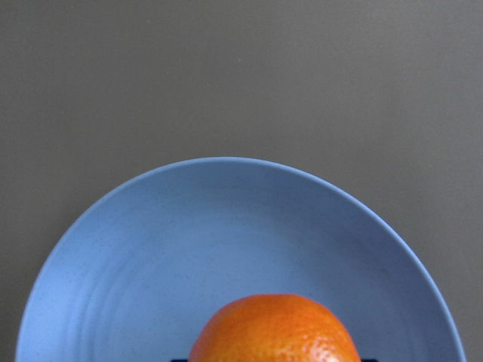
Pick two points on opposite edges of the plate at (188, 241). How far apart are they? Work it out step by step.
True size ≈ 19.2 cm
Edge pixels: (47, 259), (418, 259)
Size in pixels = 418 - 47 = 371 px
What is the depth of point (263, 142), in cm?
20.9
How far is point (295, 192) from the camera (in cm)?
18.5
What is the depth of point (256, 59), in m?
0.215
